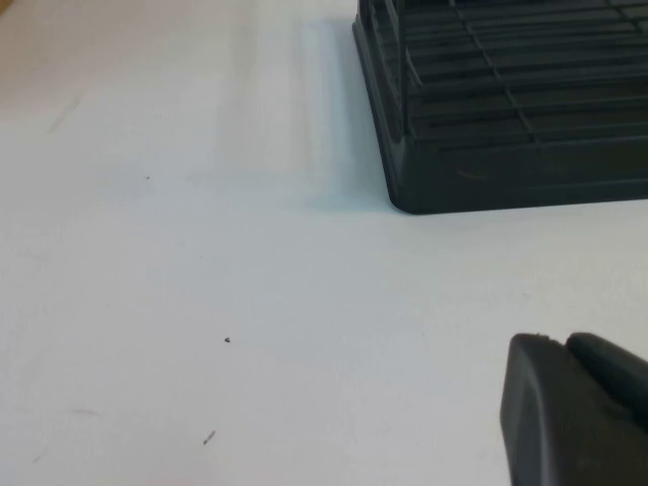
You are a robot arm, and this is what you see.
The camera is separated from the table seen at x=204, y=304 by 33 centimeters.
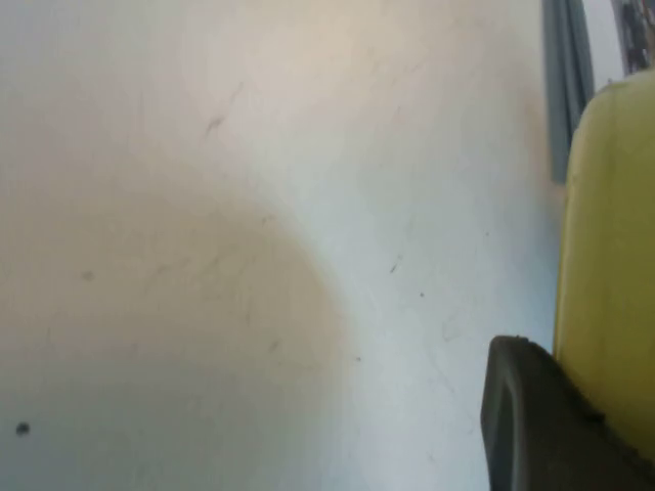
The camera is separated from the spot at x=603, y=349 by 9 centimeters.
